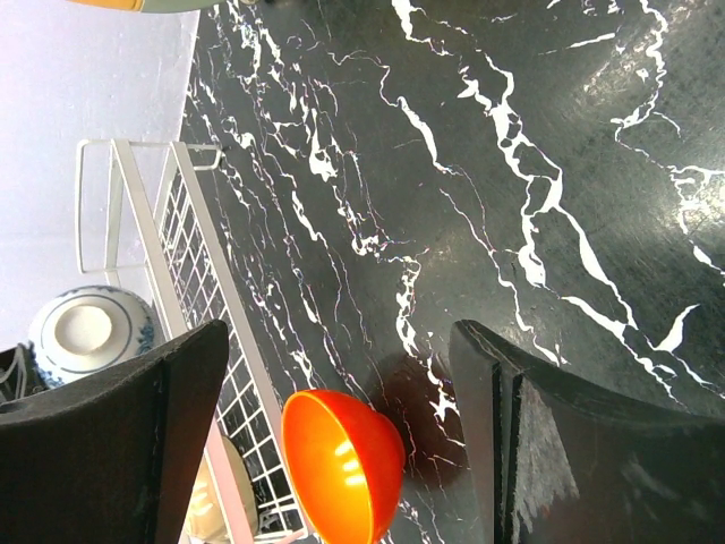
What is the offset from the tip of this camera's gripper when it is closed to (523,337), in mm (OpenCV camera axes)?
(89, 14, 74)

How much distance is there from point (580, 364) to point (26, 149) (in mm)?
664

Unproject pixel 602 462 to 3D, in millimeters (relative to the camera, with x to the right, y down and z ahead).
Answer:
(33, 26, 62)

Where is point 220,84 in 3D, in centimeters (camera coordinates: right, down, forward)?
(-15.4, -20.6, 47.7)

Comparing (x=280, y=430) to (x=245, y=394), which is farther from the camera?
(x=245, y=394)

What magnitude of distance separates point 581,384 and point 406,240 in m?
0.199

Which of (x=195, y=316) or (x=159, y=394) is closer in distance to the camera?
(x=159, y=394)

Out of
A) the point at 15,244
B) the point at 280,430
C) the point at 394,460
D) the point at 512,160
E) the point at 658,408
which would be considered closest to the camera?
the point at 658,408

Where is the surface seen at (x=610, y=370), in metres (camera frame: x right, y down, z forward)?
(0.106, 0.040, 0.191)

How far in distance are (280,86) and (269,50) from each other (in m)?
0.037

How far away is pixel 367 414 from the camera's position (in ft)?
0.950

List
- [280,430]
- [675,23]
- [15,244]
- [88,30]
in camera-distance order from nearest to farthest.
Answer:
[675,23], [280,430], [88,30], [15,244]

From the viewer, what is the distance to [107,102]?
0.547 metres

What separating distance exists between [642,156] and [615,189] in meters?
0.015

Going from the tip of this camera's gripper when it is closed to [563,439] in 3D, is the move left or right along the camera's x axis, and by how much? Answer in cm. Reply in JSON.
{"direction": "right", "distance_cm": 4.1}

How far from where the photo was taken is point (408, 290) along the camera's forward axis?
28.7 centimetres

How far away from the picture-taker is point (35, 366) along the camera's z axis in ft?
1.317

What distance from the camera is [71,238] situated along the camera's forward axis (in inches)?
28.40

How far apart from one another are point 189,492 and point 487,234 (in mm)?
178

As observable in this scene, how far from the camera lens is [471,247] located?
241 mm

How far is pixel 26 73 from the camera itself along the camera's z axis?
1.581ft

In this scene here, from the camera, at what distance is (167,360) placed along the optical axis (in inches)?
3.99

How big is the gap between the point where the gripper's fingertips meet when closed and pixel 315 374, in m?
0.268

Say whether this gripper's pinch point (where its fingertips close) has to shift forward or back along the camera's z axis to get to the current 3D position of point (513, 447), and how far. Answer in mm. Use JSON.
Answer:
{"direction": "back", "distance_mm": 55}

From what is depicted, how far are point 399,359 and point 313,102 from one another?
0.204 metres

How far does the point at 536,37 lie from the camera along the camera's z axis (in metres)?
0.194

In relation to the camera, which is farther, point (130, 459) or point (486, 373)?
point (486, 373)
